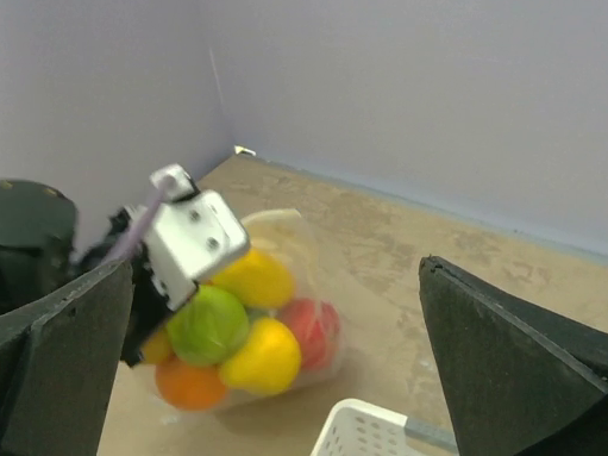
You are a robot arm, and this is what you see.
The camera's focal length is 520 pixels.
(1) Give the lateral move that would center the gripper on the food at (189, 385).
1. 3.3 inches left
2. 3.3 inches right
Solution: 1. 3.3 inches left
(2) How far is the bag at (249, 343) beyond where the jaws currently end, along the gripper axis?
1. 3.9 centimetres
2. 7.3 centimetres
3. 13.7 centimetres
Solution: 3. 13.7 centimetres
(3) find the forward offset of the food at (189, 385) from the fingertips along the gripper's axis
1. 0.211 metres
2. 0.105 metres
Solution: 2. 0.105 metres
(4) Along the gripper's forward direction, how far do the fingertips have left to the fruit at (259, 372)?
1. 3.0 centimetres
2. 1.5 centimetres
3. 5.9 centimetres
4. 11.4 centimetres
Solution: 4. 11.4 centimetres
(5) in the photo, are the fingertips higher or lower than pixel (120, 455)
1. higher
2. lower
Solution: 1. higher
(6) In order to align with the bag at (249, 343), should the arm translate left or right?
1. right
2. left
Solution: 2. left
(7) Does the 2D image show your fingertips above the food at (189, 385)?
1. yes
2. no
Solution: 1. yes
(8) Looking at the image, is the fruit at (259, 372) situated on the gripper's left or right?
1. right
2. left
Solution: 2. left
